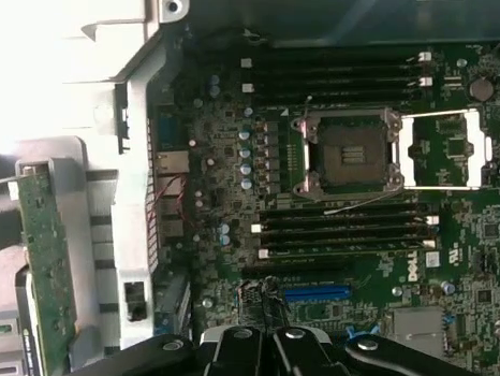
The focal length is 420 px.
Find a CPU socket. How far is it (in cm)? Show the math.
Pixel: (351, 153)
Edges: (303, 156), (398, 152)
Span in the image = sqrt((398 - 303)**2 + (156 - 152)**2) = 95 px
Physical span ~ 8.1 cm
Distance = focal length * physical span / span in the image = 420 * 8.1 / 95 = 35.8 cm
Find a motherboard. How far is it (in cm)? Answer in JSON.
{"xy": [336, 179], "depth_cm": 35.8}
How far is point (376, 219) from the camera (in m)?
0.361
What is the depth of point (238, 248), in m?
0.360
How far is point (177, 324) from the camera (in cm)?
26.5
